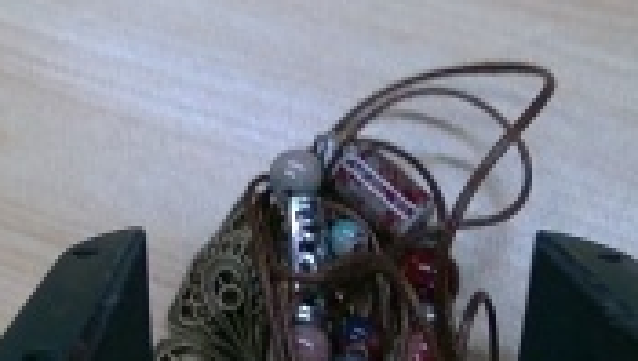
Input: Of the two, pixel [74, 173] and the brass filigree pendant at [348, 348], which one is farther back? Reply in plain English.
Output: My answer is pixel [74, 173].
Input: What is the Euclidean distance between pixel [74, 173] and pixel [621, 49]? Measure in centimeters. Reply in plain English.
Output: Estimated: 9.3 cm.
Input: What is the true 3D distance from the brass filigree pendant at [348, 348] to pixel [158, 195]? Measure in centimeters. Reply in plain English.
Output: I'd say 4.3 cm.
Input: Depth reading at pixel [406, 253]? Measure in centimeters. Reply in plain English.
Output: Depth: 11.4 cm.
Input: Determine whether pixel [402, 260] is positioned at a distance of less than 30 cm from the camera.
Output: Yes
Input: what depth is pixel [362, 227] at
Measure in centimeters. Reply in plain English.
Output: I'd estimate 11.7 cm.
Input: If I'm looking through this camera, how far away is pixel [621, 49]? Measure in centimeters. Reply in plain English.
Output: Looks like 13.7 cm.
